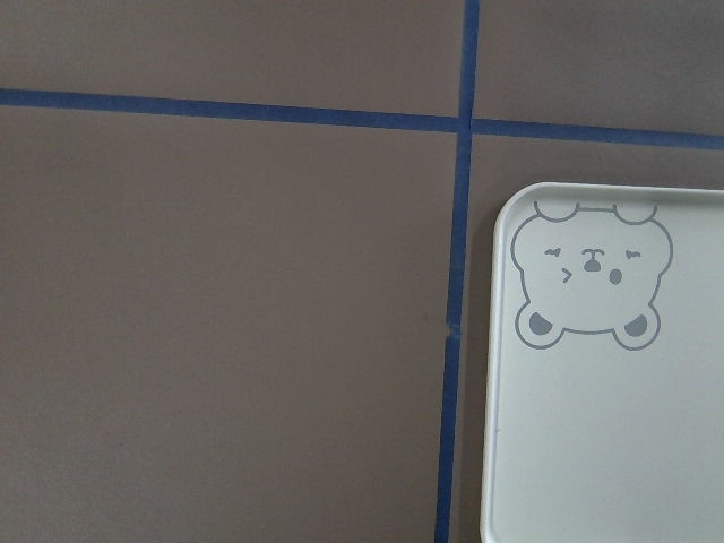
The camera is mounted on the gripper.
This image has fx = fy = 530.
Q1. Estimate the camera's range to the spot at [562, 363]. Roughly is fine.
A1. 14 inches

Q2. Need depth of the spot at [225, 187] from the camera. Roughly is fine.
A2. 13 inches

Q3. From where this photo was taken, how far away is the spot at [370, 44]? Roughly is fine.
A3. 13 inches

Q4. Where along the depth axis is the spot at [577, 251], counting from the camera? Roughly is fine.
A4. 14 inches

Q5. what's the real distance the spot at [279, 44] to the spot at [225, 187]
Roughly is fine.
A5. 4 inches

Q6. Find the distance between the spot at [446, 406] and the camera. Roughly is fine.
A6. 14 inches

